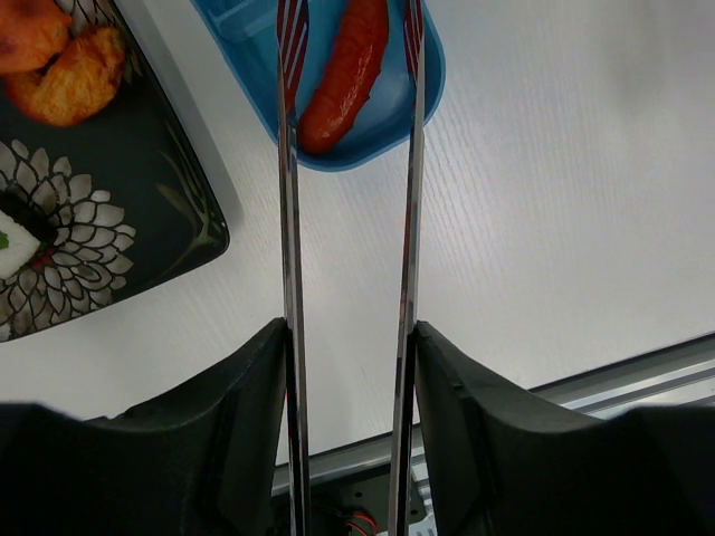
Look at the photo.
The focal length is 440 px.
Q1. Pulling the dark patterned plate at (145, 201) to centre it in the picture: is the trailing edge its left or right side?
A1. left

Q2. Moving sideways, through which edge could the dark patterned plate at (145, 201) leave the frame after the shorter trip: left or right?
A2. left

